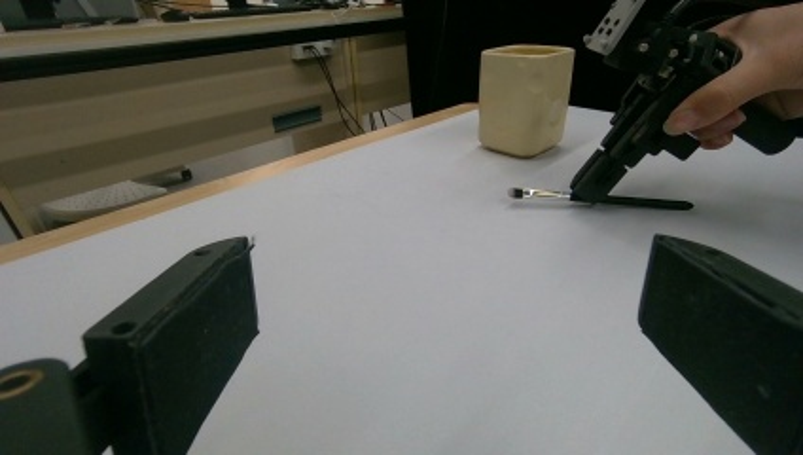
Would the cup make it through a 20cm-wide passage?
=> yes
